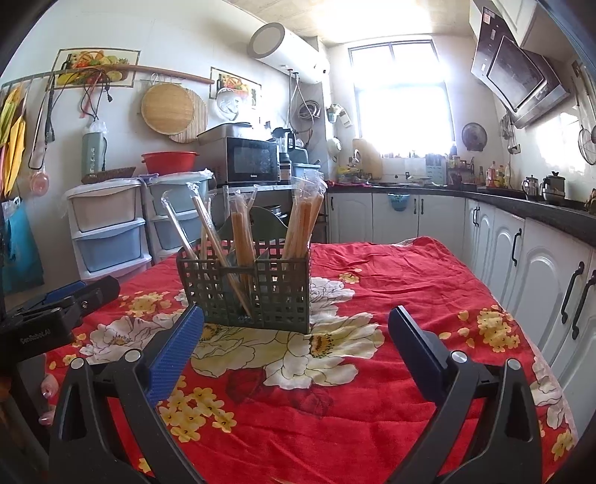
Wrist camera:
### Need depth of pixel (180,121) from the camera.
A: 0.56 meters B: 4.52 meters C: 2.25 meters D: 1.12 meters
D

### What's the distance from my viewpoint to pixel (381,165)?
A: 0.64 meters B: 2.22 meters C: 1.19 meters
B

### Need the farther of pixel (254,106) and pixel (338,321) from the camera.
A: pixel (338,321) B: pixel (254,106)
B

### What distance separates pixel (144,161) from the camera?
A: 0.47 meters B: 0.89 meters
B

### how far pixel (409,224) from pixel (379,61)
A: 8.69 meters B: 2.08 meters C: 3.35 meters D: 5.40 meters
B

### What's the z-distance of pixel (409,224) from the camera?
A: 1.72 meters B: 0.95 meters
A

